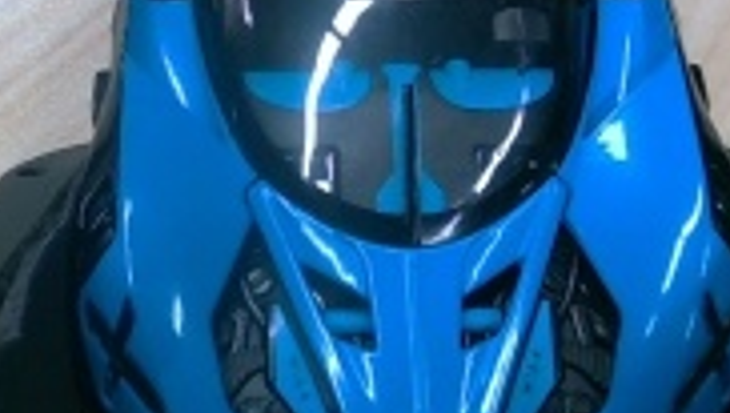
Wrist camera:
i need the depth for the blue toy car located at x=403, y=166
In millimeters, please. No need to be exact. roughly 79 mm
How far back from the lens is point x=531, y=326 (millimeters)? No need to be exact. roughly 76 mm
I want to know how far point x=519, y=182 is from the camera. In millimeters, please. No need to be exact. roughly 79 mm
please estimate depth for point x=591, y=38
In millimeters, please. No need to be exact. roughly 86 mm
